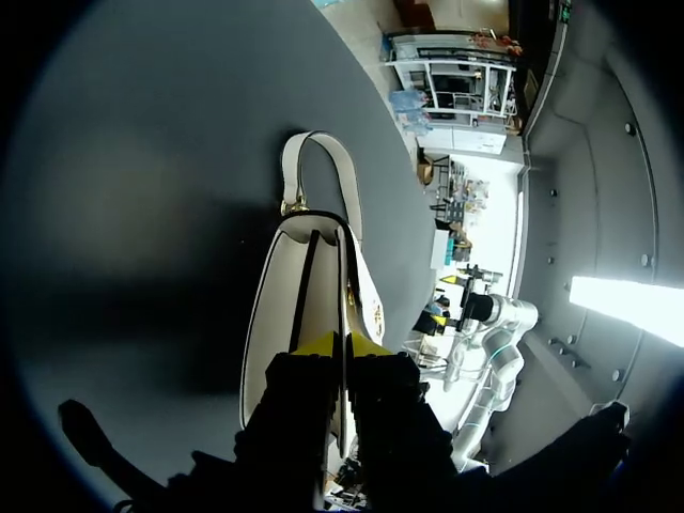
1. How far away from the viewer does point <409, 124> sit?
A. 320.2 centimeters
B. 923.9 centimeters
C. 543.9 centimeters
A
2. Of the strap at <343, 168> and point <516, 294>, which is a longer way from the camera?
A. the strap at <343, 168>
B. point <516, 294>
B
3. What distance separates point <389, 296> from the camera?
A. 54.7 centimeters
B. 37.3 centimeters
A
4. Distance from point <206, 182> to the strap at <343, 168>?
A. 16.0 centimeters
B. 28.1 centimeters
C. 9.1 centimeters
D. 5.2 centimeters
A
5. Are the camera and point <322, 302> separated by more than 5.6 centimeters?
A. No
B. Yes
B
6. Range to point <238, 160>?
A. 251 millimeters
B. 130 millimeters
B
